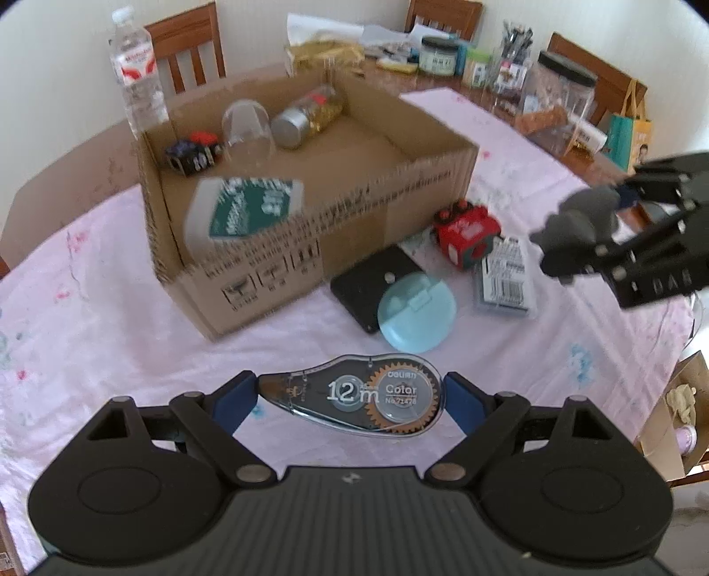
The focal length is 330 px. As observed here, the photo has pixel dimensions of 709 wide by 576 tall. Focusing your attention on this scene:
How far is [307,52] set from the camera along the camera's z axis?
1.461 feet

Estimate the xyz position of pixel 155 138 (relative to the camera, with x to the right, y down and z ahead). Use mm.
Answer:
(-216, -176, 288)

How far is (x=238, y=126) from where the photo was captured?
279 mm

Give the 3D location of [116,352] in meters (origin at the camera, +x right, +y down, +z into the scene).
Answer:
(-0.185, 0.044, 0.211)

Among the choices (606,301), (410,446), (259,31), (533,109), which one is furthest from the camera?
(259,31)

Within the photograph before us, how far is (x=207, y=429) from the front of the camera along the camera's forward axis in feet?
0.245

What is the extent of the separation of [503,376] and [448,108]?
41.0 centimetres

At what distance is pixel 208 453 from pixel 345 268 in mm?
199

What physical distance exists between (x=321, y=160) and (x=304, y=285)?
157mm

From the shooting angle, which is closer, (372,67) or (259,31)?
(372,67)

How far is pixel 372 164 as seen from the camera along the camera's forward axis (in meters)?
0.314

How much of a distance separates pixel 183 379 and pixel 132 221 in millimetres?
196

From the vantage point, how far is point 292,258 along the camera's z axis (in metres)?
0.207

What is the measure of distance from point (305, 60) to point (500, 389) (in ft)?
1.805

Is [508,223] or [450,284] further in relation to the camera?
[508,223]

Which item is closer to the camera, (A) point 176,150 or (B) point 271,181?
(B) point 271,181

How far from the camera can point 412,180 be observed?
8.48 inches

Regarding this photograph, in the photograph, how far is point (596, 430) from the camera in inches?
2.70

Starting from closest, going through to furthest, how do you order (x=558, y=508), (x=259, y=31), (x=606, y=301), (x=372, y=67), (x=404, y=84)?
(x=558, y=508)
(x=606, y=301)
(x=404, y=84)
(x=372, y=67)
(x=259, y=31)

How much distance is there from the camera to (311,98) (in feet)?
1.042

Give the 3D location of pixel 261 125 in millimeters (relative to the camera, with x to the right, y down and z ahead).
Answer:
(-90, -175, 294)

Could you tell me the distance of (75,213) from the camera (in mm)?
309

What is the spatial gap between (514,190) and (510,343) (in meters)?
0.194
